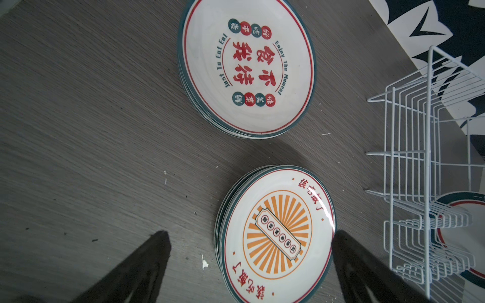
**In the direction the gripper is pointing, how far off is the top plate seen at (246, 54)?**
20.2 centimetres

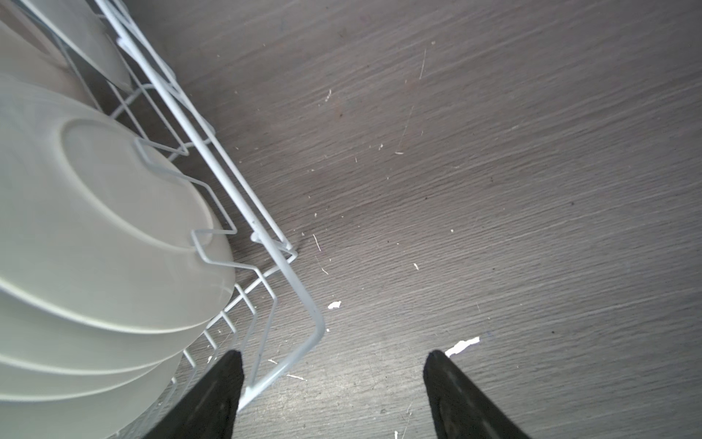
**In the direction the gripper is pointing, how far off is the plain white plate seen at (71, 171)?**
5.8 centimetres

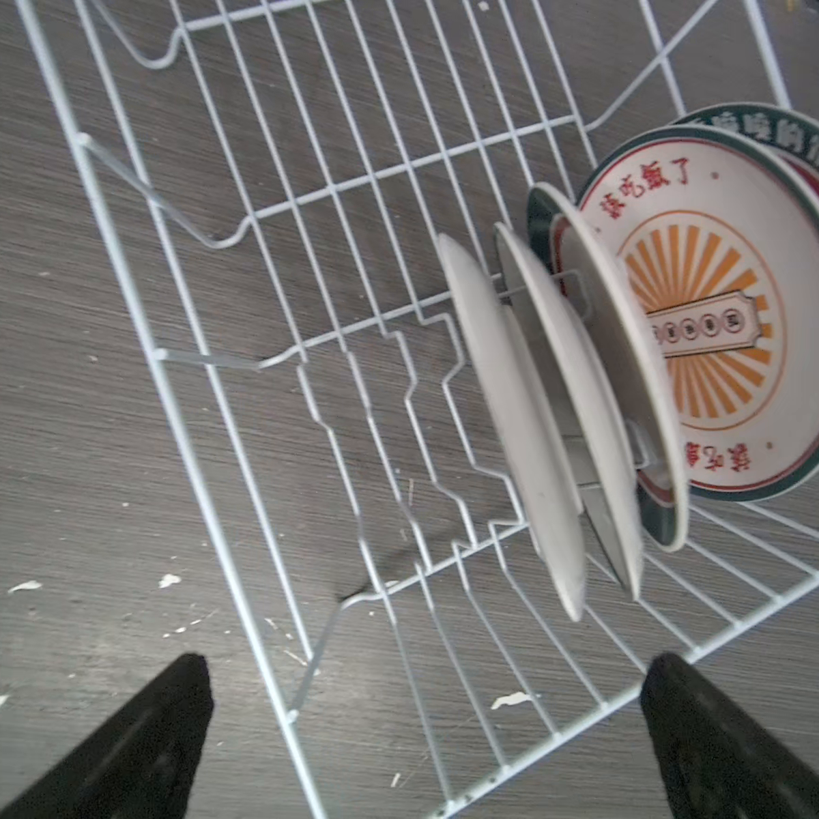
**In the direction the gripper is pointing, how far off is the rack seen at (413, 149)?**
28.8 centimetres

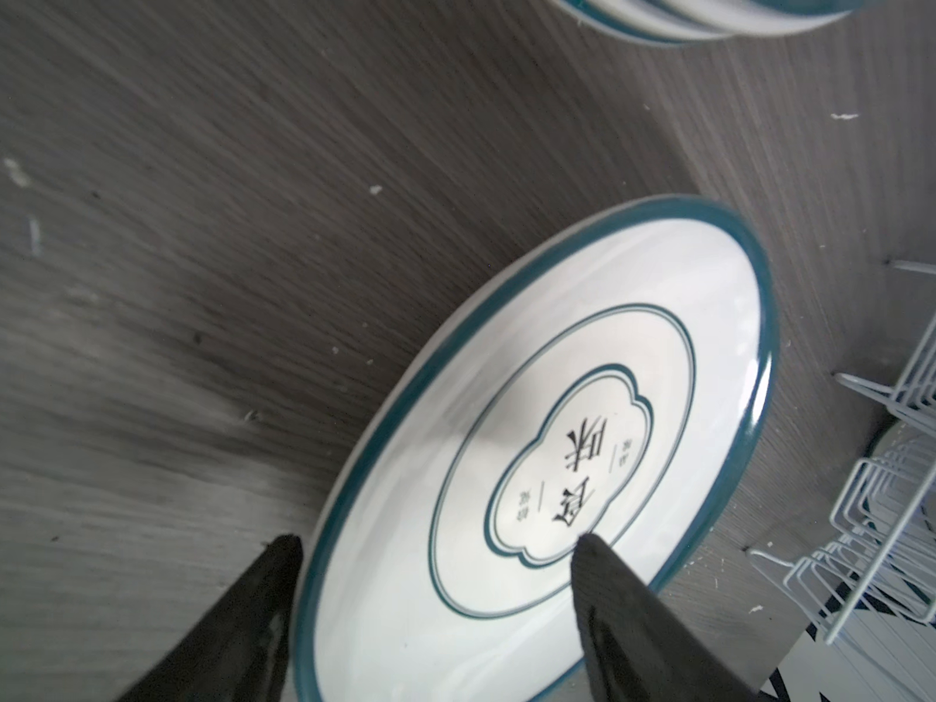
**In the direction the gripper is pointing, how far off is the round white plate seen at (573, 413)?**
3.9 centimetres

